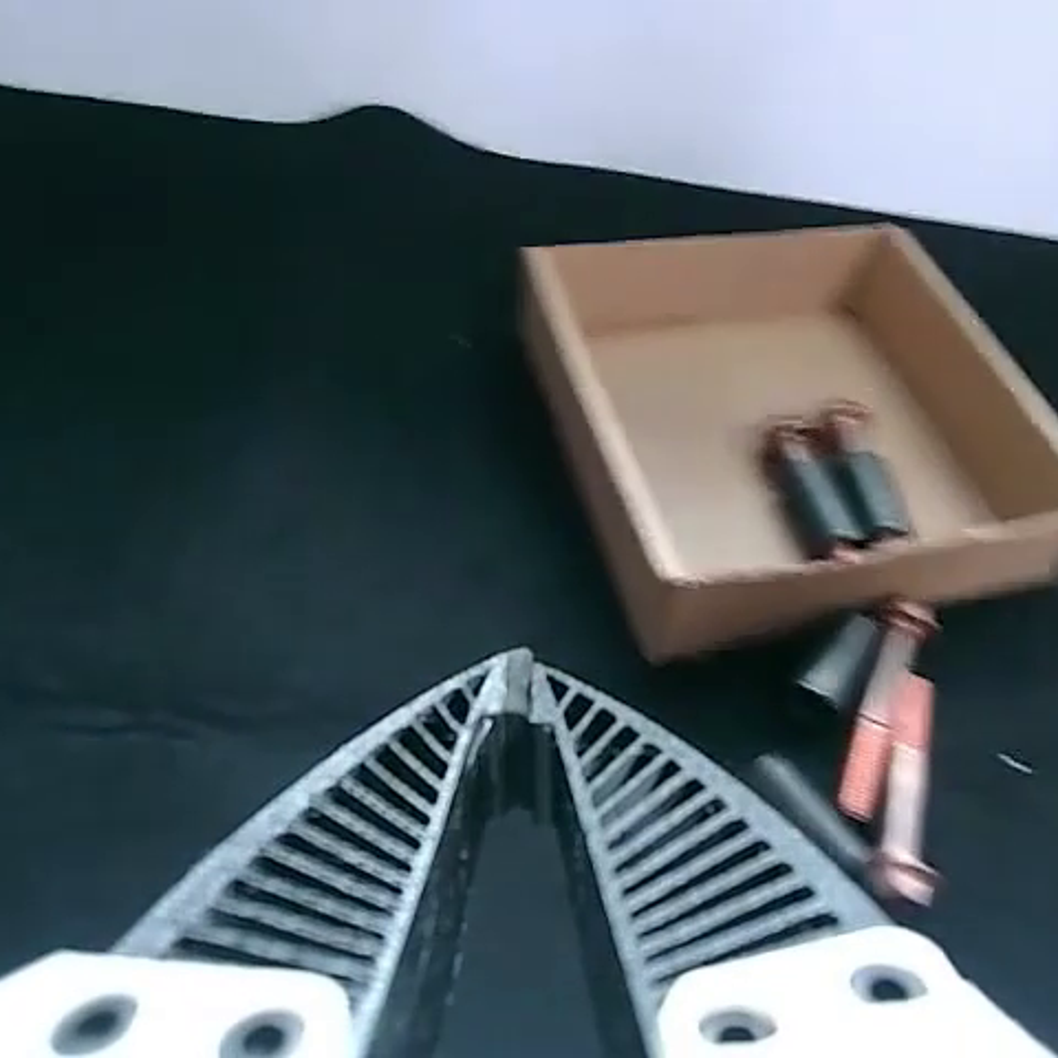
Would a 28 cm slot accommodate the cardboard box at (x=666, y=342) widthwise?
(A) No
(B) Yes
B
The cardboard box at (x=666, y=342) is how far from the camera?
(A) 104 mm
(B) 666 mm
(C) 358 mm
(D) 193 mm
C
